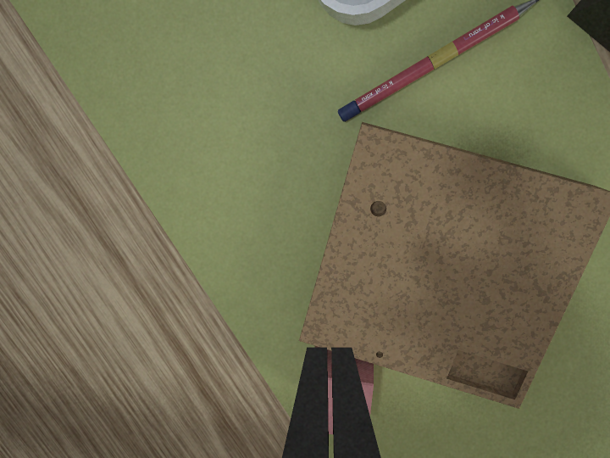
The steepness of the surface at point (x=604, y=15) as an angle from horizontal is 90 degrees.
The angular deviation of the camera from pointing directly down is 17 degrees.
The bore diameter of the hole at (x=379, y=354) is 0.5 centimetres.
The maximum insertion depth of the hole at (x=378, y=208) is 0.9 centimetres.
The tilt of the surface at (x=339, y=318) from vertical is 90 degrees.
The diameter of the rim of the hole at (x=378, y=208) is 1.0 centimetres.
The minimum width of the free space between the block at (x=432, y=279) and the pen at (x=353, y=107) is 0.6 centimetres.
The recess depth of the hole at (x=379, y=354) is 0.5 centimetres.
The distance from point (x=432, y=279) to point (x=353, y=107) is 12.0 centimetres.
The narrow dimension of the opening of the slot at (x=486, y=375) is 2.3 centimetres.
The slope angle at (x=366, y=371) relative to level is 90 degrees.
